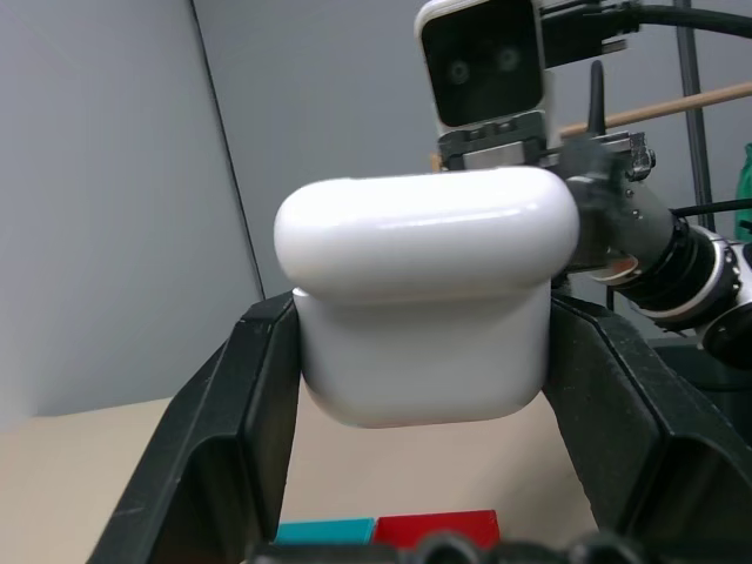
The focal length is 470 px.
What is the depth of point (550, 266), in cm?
7.3
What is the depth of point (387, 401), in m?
0.088
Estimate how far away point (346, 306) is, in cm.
8.2
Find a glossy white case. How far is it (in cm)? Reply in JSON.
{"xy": [421, 275], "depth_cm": 7.3}
